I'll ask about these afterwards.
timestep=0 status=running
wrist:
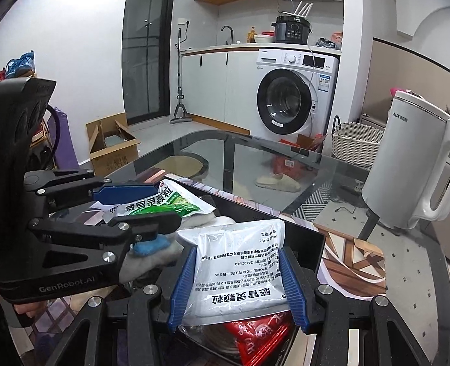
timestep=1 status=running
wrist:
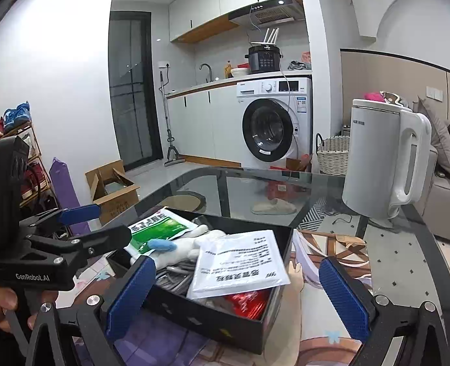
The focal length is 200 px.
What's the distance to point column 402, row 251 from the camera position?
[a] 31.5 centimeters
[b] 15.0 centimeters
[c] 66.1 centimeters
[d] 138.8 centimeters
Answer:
c
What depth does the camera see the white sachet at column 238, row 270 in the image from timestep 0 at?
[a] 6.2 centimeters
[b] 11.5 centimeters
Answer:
b
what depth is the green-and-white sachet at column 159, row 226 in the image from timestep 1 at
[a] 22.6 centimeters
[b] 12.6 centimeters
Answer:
a
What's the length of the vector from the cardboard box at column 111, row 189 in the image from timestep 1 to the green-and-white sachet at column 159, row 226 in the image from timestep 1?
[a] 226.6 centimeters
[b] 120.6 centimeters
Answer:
b
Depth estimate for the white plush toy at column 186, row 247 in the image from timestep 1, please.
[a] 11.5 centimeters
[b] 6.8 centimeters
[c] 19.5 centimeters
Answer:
c
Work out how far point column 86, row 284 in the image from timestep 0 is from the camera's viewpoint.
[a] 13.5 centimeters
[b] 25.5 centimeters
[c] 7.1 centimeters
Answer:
c
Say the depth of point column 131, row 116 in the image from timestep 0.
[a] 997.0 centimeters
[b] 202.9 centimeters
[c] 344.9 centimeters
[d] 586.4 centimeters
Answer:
b
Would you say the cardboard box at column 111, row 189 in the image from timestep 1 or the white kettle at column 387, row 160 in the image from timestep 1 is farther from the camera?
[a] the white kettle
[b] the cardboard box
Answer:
b
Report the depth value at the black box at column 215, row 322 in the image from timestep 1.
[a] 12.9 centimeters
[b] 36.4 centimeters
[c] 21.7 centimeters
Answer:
a
